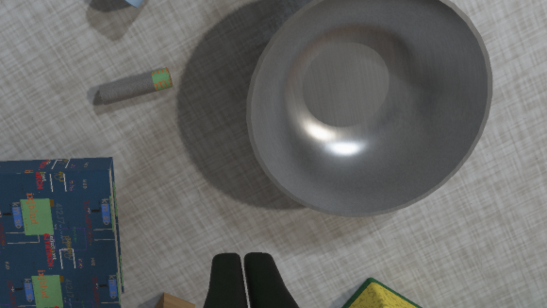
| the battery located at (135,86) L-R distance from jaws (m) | left: 0.05 |
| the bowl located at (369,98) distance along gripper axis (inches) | 11 |
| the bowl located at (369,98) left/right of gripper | right |
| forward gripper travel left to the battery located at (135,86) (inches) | 11 |
